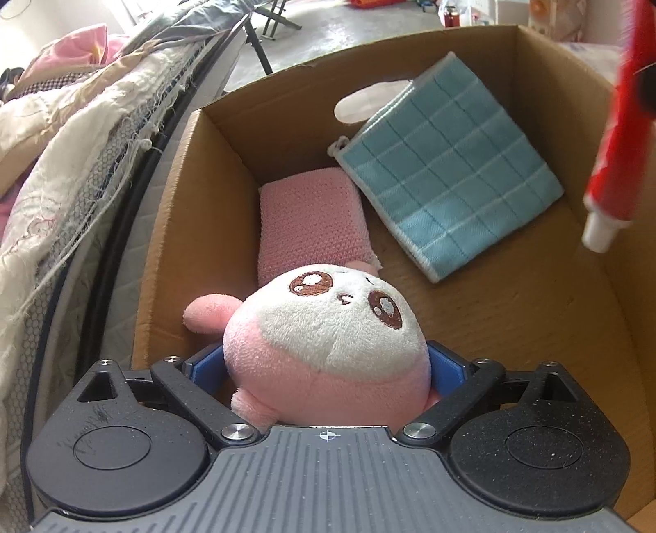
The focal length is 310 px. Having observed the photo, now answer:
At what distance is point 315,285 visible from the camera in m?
0.110

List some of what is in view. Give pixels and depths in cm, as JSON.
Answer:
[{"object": "pink knit cloth", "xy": [311, 221], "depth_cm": 21.0}, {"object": "teal checked cloth", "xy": [447, 173], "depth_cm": 21.5}, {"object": "open cardboard box", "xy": [164, 230], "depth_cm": 13.5}]

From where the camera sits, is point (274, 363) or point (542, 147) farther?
point (542, 147)

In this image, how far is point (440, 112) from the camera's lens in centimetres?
20.3

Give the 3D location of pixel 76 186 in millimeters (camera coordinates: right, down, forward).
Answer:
(-306, -100, 268)

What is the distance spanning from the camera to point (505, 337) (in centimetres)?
16.4

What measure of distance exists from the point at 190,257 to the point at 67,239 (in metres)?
0.236

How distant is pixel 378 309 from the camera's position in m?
0.106

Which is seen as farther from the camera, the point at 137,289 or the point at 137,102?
the point at 137,289

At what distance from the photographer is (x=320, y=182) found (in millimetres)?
226

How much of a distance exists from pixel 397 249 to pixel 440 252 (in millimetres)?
32

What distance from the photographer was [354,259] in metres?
0.197

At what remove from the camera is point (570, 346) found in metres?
0.145

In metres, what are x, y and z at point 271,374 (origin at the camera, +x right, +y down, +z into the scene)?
(-0.019, 0.033, 0.093)

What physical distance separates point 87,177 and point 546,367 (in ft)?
1.472

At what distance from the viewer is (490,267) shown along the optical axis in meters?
0.185

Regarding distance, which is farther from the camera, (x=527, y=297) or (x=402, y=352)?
(x=527, y=297)

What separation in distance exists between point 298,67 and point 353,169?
0.094 m
